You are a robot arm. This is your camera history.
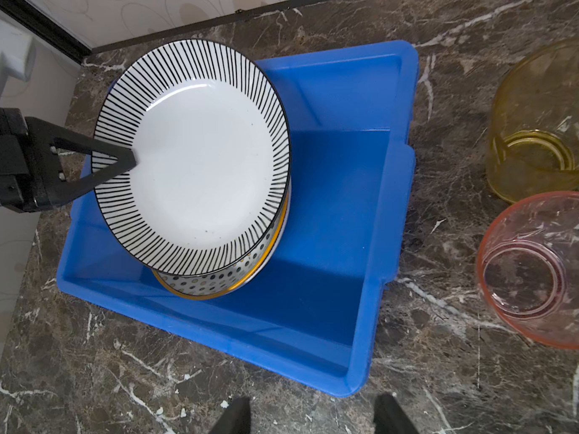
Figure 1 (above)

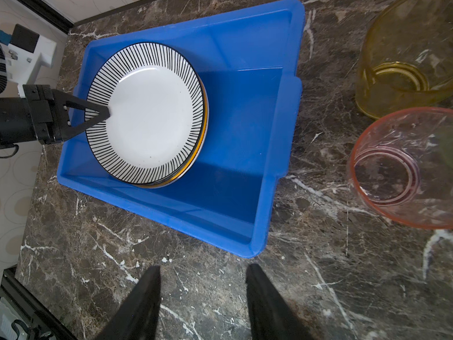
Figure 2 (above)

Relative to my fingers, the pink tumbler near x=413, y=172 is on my right.
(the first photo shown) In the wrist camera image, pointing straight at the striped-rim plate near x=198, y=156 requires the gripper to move up.
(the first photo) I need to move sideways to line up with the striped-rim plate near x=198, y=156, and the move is 12cm left.
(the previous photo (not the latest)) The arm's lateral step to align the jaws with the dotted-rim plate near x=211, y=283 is 10cm left.
